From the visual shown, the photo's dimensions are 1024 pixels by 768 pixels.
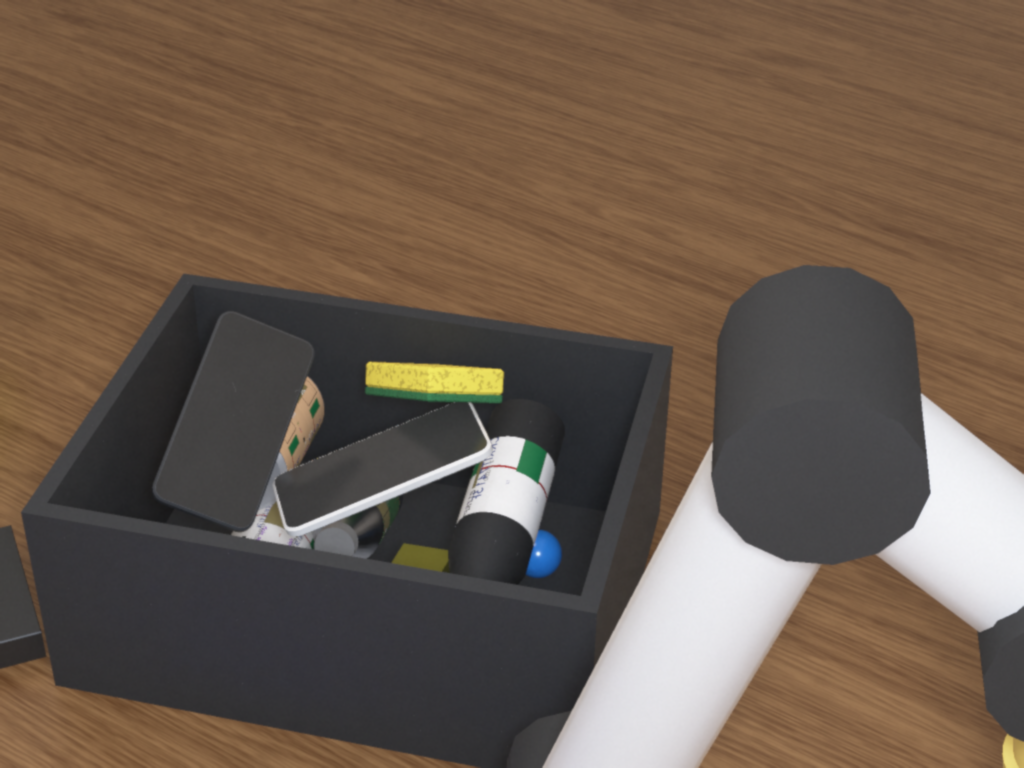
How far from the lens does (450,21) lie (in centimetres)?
222.9

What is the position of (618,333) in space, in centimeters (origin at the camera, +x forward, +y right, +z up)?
(172.2, 9.9, 4.7)

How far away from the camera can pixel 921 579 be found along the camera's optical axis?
36.83 inches

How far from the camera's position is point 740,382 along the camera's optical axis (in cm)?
89.0

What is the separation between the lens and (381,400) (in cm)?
150.4

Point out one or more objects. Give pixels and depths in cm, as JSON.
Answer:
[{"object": "phone", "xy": [380, 468], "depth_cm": 134.8}, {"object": "ball", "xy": [544, 555], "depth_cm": 143.1}]

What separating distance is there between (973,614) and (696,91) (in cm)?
124.0

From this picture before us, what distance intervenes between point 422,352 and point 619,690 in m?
0.502

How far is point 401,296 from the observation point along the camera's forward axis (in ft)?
5.793

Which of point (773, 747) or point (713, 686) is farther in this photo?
point (773, 747)

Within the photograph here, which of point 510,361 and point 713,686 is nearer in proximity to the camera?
point 713,686

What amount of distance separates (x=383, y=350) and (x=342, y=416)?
0.274 feet

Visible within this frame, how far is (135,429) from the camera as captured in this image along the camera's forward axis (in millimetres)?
1404

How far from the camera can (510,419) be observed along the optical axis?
1419 millimetres

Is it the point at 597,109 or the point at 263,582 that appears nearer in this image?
the point at 263,582

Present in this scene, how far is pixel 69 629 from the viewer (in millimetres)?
1319

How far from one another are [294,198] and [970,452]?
3.649ft

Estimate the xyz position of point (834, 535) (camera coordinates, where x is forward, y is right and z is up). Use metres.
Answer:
(0.894, 0.156, -0.073)
